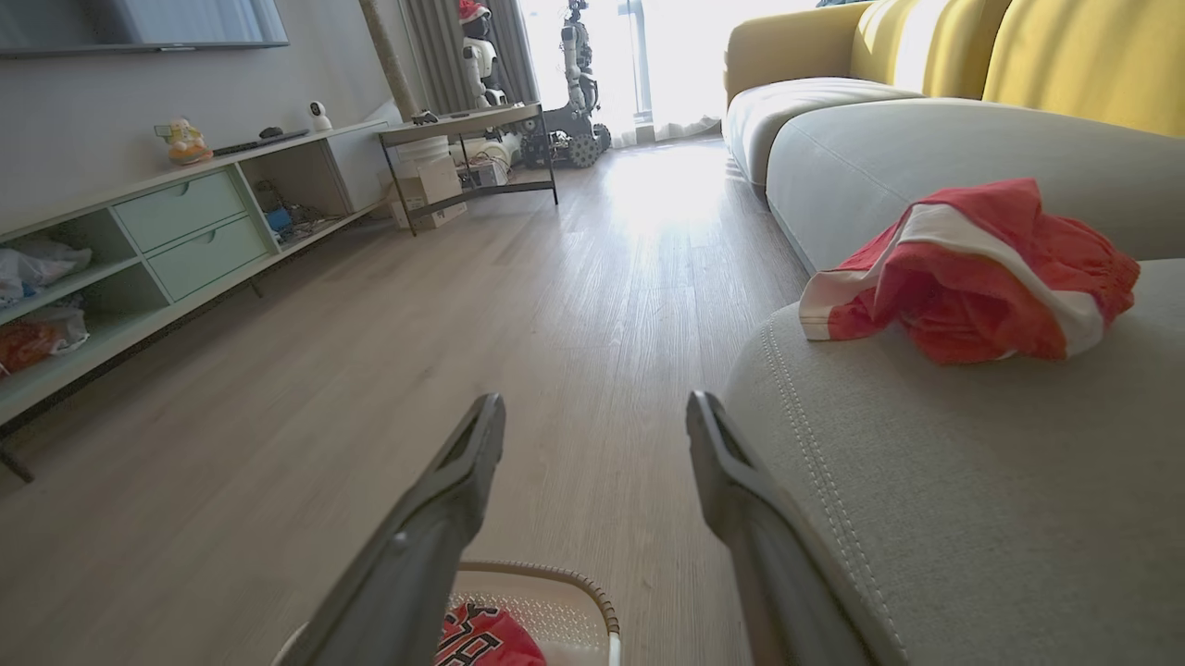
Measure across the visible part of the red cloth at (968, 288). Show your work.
Real size ≈ 10.6 cm
Edge pixels: (964, 188), (972, 362)
Size in pixels = √((972 − 964)² + (362 − 188)²) = 174 px
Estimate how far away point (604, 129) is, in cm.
335.3
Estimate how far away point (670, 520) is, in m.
0.657
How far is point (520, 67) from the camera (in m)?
3.237
